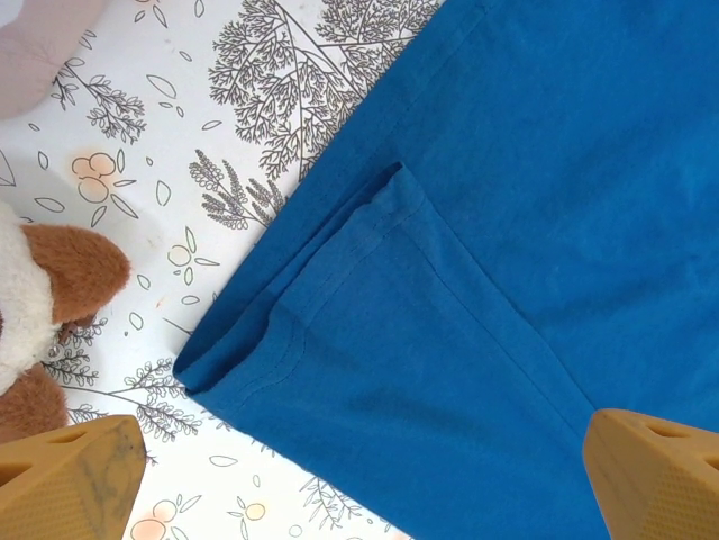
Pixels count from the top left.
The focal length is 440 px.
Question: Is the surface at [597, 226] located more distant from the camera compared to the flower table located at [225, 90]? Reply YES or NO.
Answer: YES.

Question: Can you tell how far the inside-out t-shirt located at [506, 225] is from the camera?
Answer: ~8.3 inches.

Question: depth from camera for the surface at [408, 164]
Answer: ~7.6 inches.

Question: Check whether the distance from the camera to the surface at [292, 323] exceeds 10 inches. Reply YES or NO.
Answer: NO.

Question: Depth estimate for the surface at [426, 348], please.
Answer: ~8.1 inches.

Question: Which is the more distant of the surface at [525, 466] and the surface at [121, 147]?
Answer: The surface at [525, 466].

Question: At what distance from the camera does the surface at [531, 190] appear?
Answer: ~8.5 inches.

